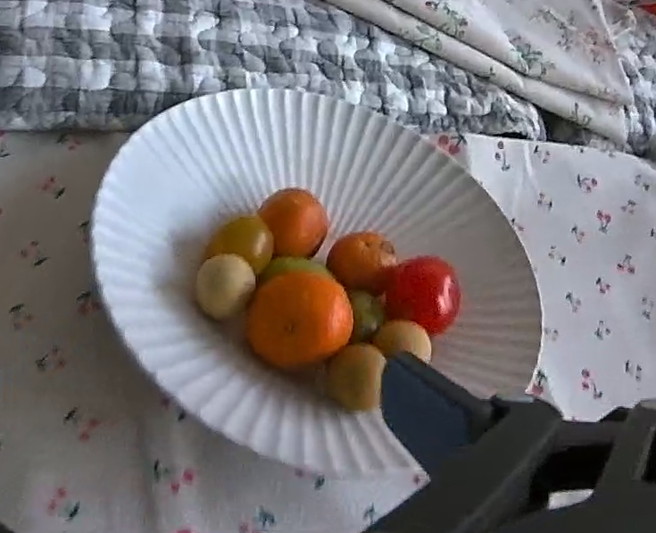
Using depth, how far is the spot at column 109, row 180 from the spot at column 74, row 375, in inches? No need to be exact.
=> 3 inches
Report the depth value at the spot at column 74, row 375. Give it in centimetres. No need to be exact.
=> 25 centimetres
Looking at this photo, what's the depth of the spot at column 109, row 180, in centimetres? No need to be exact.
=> 27 centimetres
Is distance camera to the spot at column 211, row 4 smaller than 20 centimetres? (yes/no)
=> No
